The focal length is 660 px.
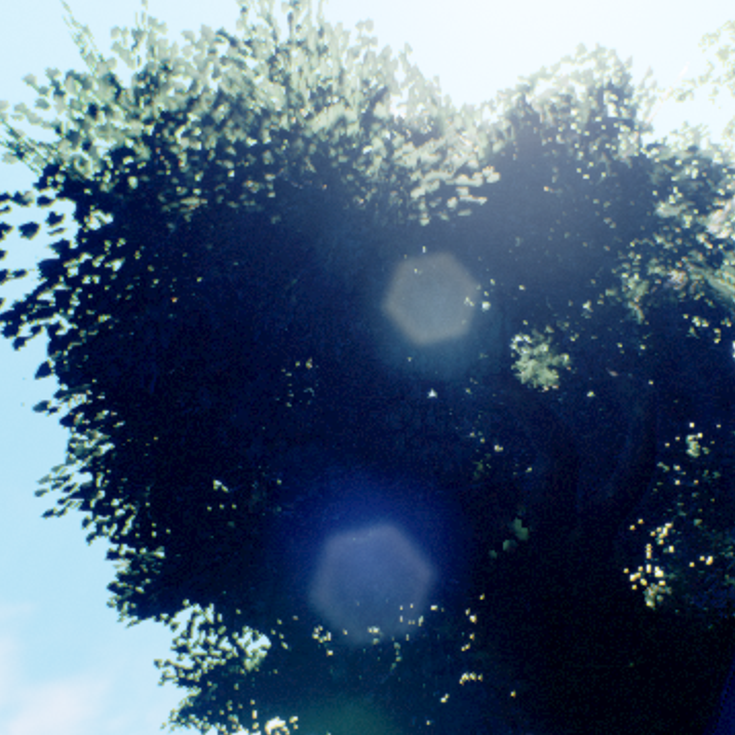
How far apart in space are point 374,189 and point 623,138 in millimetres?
11268

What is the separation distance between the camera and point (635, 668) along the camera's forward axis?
14.8 meters

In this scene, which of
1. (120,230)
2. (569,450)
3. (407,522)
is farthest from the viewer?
(407,522)

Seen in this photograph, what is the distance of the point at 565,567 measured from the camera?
16519 mm

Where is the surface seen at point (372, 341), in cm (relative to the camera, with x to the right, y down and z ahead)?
(17, -63, 1784)

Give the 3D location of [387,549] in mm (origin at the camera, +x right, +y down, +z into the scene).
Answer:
(586, 5344, 18788)

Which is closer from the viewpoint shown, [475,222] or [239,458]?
[475,222]

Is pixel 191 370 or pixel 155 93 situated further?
pixel 155 93

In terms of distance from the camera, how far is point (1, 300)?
534 inches

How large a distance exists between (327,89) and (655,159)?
9521 millimetres

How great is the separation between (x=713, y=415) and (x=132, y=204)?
19346mm

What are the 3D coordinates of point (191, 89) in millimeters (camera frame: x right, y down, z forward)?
(-4653, -7367, 18627)

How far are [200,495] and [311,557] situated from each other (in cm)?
415

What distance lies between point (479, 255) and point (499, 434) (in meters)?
7.88

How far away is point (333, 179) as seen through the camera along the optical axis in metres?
12.5

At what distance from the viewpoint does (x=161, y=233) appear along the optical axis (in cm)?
1440

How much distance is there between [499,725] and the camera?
1739cm

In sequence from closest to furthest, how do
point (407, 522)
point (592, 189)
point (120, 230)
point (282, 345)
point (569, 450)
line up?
1. point (120, 230)
2. point (282, 345)
3. point (592, 189)
4. point (569, 450)
5. point (407, 522)

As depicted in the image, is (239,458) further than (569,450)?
Yes

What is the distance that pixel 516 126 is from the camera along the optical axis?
18.6m

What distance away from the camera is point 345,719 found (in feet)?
61.3

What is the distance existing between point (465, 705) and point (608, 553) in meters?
6.39

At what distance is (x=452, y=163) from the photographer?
12.2 metres
